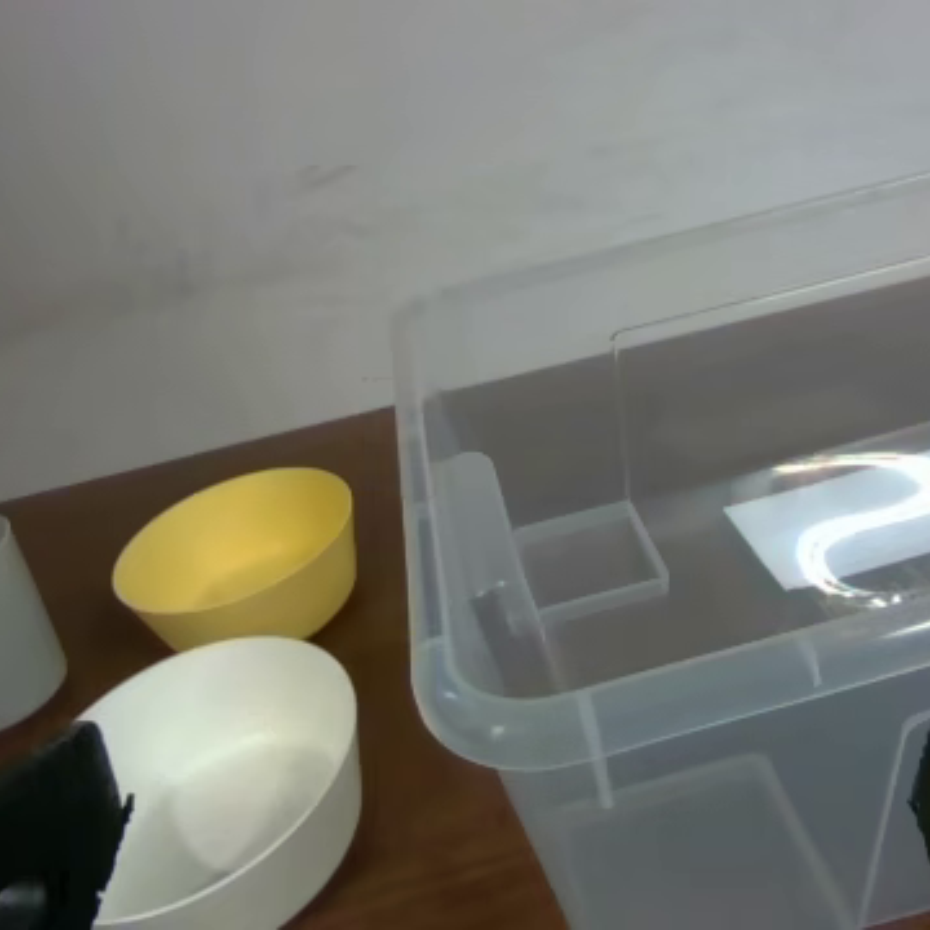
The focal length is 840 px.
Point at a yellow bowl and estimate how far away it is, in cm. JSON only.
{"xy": [241, 564], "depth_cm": 44.6}
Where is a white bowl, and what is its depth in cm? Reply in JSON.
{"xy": [228, 727], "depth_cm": 33.9}
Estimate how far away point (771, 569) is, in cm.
37.4
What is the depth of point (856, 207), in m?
0.385
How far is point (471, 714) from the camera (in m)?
0.161
